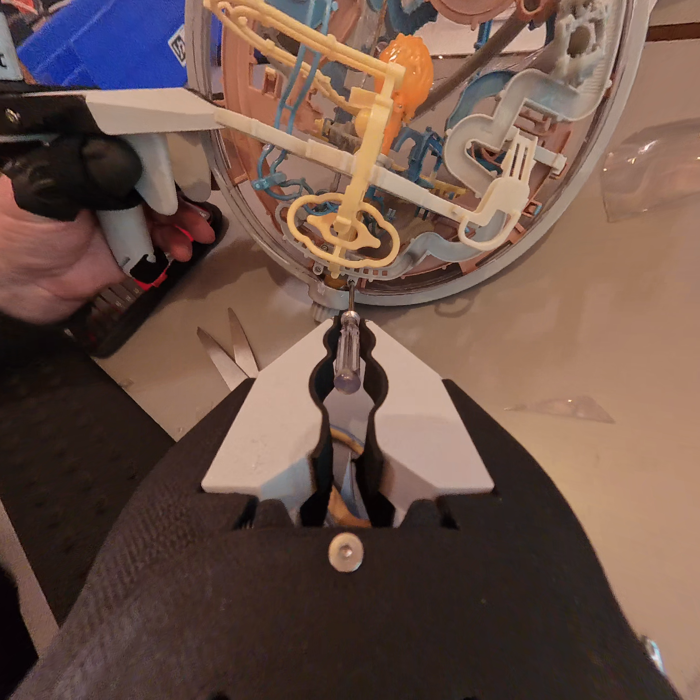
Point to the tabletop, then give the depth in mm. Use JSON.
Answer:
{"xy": [530, 340], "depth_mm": 169}

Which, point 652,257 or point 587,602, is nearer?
point 587,602

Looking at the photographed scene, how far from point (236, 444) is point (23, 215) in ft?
0.690

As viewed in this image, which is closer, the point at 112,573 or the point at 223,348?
the point at 112,573

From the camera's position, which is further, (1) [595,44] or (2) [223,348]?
(2) [223,348]

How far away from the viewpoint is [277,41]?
0.127m

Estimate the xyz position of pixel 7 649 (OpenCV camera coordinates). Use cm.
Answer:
(-20.3, 17.8, 17.4)

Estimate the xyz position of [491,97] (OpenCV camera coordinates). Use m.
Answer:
(0.066, -0.117, 0.136)

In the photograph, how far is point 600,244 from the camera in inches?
6.97

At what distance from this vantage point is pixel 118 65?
15.51 inches

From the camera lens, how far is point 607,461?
0.452 ft

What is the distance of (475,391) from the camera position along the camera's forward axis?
16.7cm

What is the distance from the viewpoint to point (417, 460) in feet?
0.227

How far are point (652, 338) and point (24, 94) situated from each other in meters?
0.332

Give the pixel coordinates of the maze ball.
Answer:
[397, 151]

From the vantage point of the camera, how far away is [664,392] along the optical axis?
141mm

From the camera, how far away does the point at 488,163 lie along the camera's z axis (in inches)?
5.28

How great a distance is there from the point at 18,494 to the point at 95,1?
2.473 ft

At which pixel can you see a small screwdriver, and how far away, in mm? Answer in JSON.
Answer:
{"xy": [347, 356], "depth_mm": 116}
